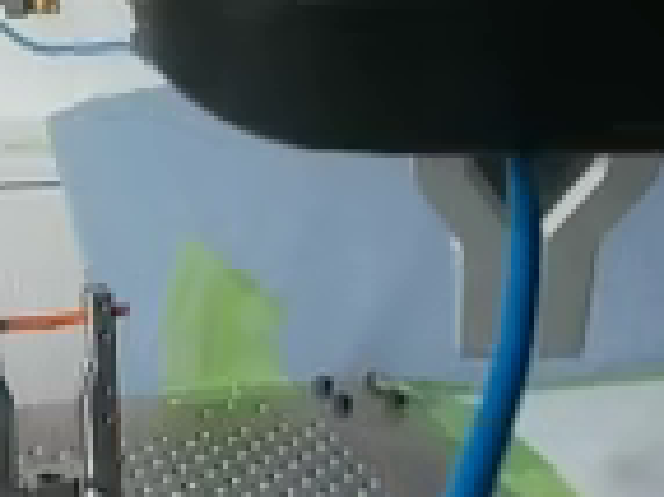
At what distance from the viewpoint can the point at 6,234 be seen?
3.726 ft

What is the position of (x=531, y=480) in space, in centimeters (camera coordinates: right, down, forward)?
(9.3, 10.8, 64.9)

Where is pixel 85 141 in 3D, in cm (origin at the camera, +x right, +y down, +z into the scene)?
(-19.4, -8.4, 112.8)

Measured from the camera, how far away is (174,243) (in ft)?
3.436

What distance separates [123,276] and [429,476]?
0.432m

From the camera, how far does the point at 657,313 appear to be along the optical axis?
0.979 m

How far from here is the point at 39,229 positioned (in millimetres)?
1142

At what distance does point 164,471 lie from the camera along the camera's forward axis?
0.655 meters

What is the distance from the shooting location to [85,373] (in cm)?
32.2

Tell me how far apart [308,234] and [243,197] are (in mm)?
64

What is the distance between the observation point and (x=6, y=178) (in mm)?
1145

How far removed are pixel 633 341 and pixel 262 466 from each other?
382 millimetres

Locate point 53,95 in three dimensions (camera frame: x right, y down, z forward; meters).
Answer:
(-0.266, -0.146, 1.369)

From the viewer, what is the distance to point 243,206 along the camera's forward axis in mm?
1074

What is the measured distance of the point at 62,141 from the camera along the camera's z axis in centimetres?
113.1
